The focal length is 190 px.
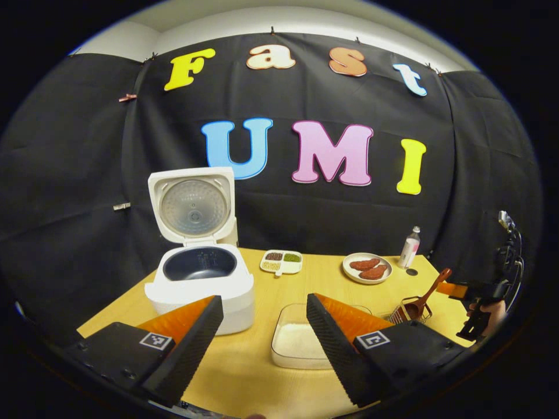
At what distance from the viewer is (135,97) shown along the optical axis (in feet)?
2.080

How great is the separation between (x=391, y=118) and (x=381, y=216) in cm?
52.6

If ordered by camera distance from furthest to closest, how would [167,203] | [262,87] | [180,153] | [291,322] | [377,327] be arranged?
[180,153] → [262,87] → [167,203] → [291,322] → [377,327]

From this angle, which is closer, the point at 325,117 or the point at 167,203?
the point at 167,203

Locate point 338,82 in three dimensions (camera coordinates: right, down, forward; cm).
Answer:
(28.7, -65.3, 63.1)

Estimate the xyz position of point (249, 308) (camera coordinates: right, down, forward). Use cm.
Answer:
(-5.4, 22.0, 31.5)

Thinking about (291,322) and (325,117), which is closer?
(291,322)

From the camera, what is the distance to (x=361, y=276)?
1.909 feet

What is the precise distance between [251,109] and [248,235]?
0.667 meters

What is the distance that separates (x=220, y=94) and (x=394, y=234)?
1141 millimetres

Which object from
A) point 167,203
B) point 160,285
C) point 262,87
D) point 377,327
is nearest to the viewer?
point 377,327

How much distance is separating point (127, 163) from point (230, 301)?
38.51 inches

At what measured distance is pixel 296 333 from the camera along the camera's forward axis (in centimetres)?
34.6

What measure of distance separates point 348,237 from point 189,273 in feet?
2.248

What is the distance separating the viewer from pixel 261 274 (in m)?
0.625

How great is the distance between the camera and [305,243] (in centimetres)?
84.6

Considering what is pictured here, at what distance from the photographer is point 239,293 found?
29.2 centimetres

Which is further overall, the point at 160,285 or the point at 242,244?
the point at 242,244

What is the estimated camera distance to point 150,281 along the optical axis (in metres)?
0.482

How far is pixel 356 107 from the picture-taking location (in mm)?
659

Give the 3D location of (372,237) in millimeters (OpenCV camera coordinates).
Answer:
(452, 150, 807)

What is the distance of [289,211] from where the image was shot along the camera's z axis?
81.8cm

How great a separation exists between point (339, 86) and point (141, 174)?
3.629ft
